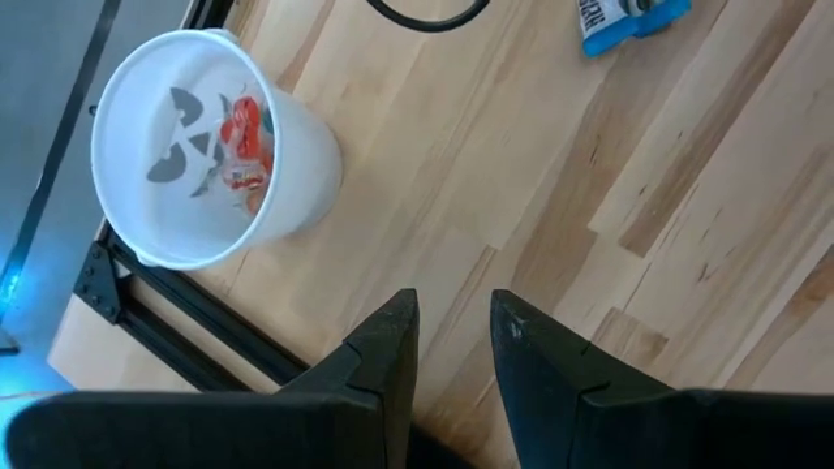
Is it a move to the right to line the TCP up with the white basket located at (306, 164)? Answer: No
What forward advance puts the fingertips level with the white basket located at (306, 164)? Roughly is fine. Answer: About 0.19 metres
